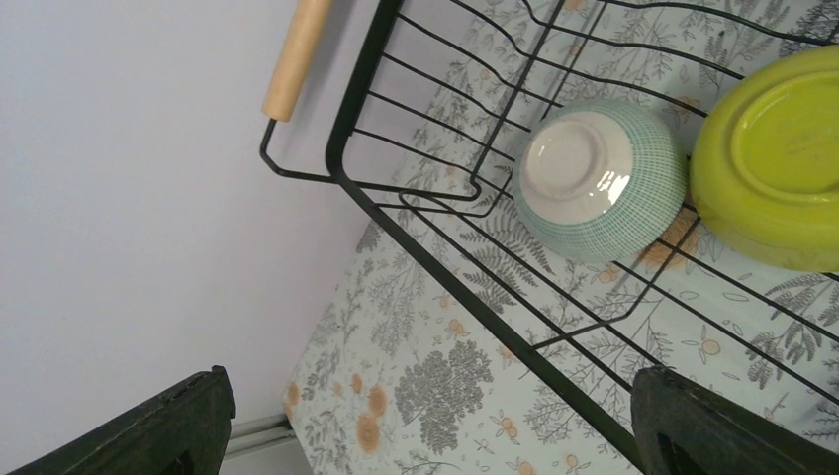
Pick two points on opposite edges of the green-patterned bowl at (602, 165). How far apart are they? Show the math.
Real size ≈ 10.1 cm
Opposite edges: (534, 234), (663, 124)
Apparent size = √((663 − 534)² + (234 − 124)²) = 170 px
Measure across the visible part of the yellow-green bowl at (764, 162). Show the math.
Real size ≈ 9.8 cm
Opposite edges: (764, 68), (764, 261)
Apparent size = 261 − 68 = 193 px
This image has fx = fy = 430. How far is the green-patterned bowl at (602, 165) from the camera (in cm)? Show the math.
Depth = focal length × real size ÷ apparent size = 430 × 10.1 ÷ 170 = 25.5 cm
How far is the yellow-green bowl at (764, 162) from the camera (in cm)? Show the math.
Depth = focal length × real size ÷ apparent size = 430 × 9.8 ÷ 193 = 21.8 cm
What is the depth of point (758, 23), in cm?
26.3
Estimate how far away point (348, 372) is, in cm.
50.7
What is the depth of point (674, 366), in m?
0.279
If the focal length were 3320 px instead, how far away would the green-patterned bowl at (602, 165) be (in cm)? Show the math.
Depth = focal length × real size ÷ apparent size = 3320 × 10.1 ÷ 170 = 197.2 cm
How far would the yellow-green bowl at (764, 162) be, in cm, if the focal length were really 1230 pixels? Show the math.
Depth = focal length × real size ÷ apparent size = 1230 × 9.8 ÷ 193 = 62.5 cm
